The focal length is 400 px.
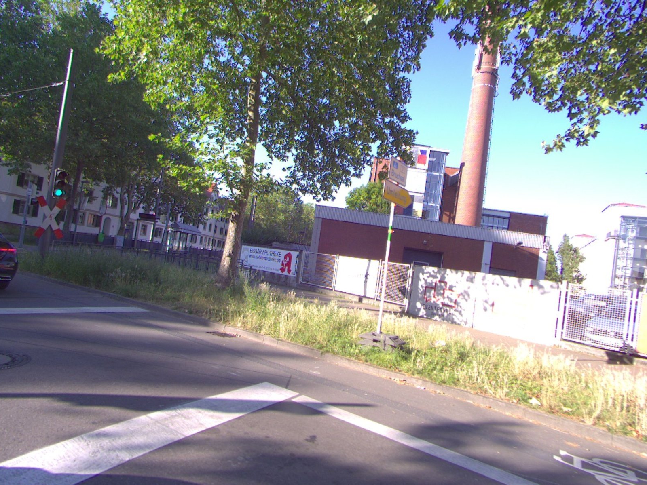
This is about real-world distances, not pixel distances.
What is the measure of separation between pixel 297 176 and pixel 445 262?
44.4ft

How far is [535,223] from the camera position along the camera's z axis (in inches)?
2283

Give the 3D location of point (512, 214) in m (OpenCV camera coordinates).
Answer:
(27.87, -3.91, 58.34)

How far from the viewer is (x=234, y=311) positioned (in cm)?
896

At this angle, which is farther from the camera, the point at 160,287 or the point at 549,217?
the point at 549,217

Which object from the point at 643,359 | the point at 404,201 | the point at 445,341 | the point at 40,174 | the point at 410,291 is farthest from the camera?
the point at 40,174

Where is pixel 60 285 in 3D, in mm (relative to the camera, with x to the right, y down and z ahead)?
(-6980, 1110, 10700)

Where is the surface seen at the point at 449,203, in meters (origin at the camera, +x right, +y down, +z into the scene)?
(18.81, -5.52, 59.18)

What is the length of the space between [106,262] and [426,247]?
1959 centimetres

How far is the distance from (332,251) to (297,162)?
12.0 meters

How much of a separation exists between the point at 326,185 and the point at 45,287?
10056 millimetres

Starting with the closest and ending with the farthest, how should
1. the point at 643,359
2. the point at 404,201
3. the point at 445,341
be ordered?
the point at 404,201
the point at 445,341
the point at 643,359

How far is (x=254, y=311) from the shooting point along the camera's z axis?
882 centimetres

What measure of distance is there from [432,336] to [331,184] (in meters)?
8.58

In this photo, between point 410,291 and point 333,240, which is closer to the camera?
point 410,291

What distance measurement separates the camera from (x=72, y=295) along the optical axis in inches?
368

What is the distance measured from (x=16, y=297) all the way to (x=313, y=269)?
19.1 metres

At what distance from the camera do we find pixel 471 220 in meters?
50.5

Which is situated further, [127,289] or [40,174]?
[40,174]

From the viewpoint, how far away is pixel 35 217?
151 ft

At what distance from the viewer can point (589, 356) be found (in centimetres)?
1007

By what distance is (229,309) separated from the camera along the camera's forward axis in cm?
873

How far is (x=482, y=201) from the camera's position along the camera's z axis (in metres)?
51.4
